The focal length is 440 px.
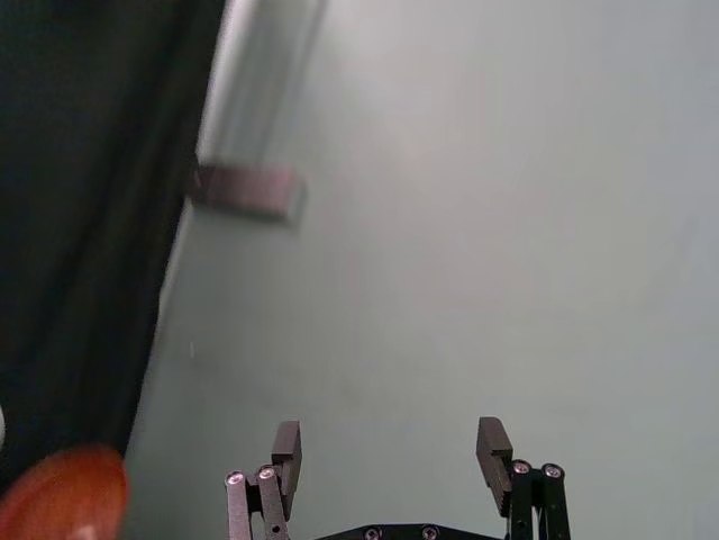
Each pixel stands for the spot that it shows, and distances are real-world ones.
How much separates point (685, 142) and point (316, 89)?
0.628m

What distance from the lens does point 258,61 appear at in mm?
940

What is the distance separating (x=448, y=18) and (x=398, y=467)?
0.773 meters

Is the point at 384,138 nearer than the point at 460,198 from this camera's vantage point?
No

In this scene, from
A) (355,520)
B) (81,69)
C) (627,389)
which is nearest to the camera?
(627,389)

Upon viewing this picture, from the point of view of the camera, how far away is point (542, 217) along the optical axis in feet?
2.205

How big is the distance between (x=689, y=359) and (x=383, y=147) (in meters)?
0.559

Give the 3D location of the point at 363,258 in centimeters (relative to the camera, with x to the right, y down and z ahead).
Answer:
(0.9, -2.3, 77.6)

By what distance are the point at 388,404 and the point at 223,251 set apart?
0.453 m

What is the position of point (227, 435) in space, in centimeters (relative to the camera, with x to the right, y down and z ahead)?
(-24.4, 30.7, 82.0)

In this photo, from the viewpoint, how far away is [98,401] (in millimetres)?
859

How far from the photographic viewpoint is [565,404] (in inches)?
24.23

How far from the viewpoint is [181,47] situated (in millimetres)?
878

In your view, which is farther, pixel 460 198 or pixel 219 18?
pixel 219 18

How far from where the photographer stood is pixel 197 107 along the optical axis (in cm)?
92.1

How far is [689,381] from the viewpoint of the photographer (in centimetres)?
56.4

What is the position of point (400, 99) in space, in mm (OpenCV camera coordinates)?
(76, -310, 799)

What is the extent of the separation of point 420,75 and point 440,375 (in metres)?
0.523

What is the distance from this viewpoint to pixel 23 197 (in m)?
0.740

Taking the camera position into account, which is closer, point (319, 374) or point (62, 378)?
point (319, 374)

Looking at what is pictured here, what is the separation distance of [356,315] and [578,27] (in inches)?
23.14

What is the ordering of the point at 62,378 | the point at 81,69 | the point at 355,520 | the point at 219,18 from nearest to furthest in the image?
the point at 355,520, the point at 81,69, the point at 62,378, the point at 219,18

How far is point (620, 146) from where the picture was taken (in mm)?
647
